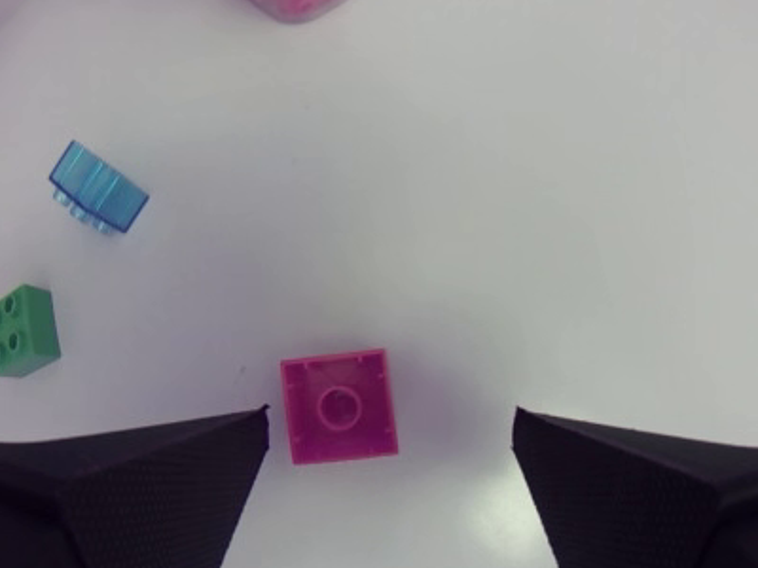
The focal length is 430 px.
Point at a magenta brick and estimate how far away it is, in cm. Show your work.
Location: (334, 385)
Edge pixels: (287, 413), (391, 401)
Span in pixels = sqrt((391 - 287)**2 + (413 - 401)**2) = 105 px
Physical span ~ 3.1 cm
Distance = focal length * physical span / span in pixels = 430 * 3.1 / 105 = 12.7 cm
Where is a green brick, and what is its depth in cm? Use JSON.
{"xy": [36, 353], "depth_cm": 12.9}
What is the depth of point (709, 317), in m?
0.150
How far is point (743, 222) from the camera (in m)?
0.157
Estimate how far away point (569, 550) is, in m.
0.075
